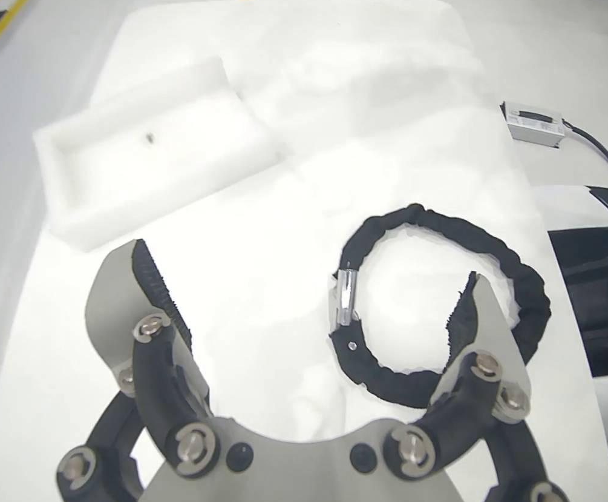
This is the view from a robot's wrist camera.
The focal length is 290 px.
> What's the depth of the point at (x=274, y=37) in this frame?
It's roughly 46.5 cm from the lens.
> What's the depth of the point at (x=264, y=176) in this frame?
It's roughly 35.8 cm from the lens.
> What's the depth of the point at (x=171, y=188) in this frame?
It's roughly 31.8 cm from the lens.
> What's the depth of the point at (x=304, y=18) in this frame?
It's roughly 48.4 cm from the lens.
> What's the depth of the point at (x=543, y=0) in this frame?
It's roughly 162.0 cm from the lens.
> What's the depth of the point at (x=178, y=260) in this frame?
It's roughly 31.6 cm from the lens.
